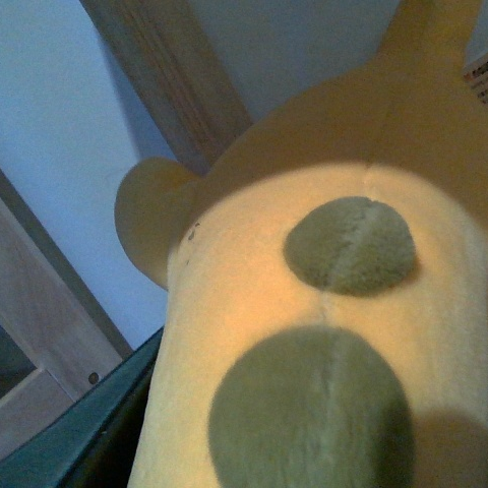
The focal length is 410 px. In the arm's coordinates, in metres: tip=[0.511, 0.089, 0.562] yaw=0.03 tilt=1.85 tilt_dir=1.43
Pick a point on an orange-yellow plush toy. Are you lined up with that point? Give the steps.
Orange-yellow plush toy: pixel (356, 255)
Going straight down, the gripper lands at: (306, 339)
Error right in the picture: about 0.017 m
Error up in the picture: about -0.032 m, ignoring height (the point only appears above the landing spot because of the viewpoint)
Picture right, in the arm's axes = (cos(yaw), sin(yaw)) = (cos(0.03), sin(0.03)) = (1.000, 0.030)
Picture up, in the arm's axes = (-sin(yaw), cos(yaw)) = (-0.030, 1.000)
Move = error right * picture right + error up * picture up = 0.017 * (1.000, 0.030) + (-0.032) * (-0.030, 1.000) = (0.018, -0.031) m
New position = tip + move = (0.511, 0.089) + (0.018, -0.031) = (0.529, 0.058) m
Length of the move = sqrt(0.018^2 + (-0.031)^2) = 0.036 m
Lined up (within 0.02 m)? 0.036 >= 0.02, so no
